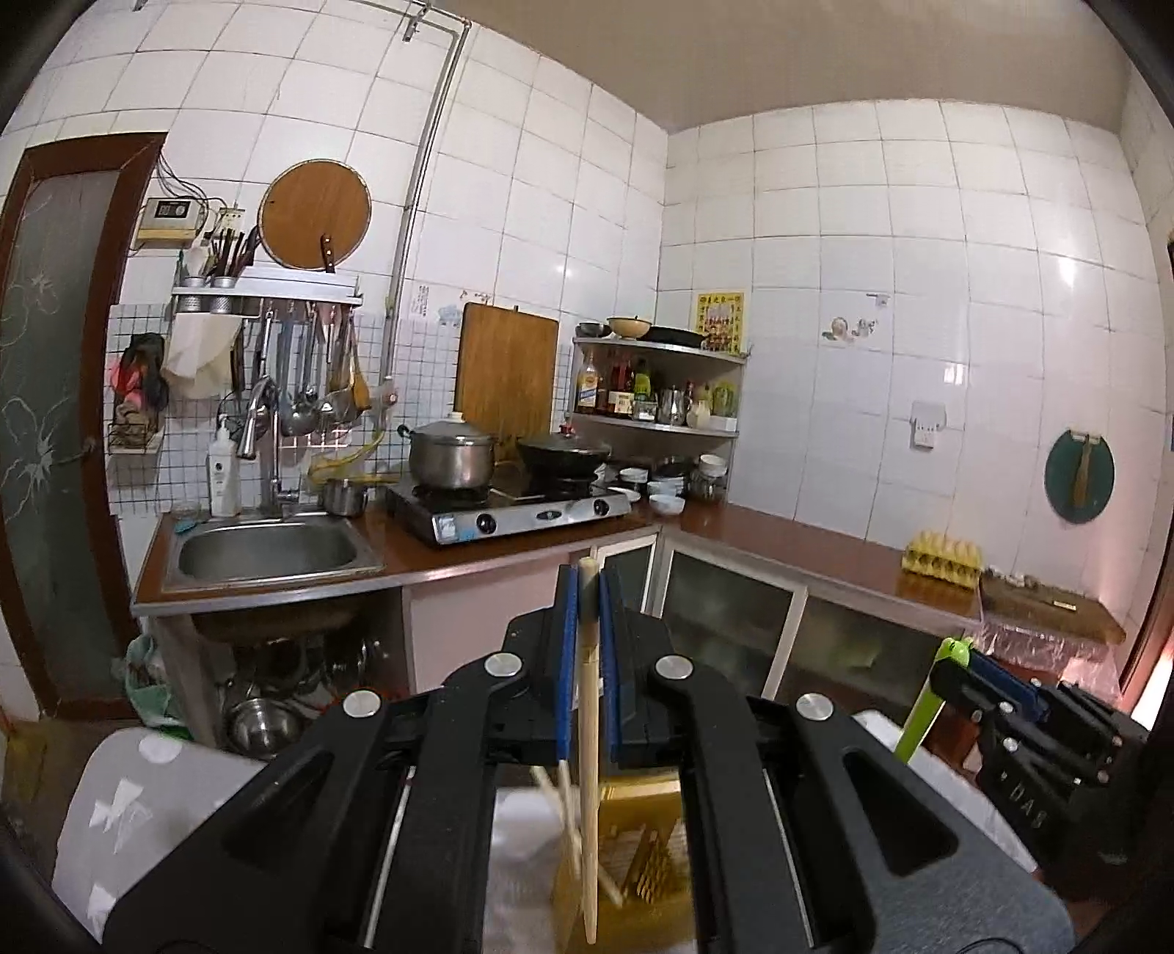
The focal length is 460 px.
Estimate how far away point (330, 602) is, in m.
0.873
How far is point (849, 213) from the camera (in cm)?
146.4
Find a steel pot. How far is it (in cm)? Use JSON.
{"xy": [450, 455], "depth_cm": 116.1}
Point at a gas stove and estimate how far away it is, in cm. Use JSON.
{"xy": [515, 501], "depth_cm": 126.1}
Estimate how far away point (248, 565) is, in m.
0.770
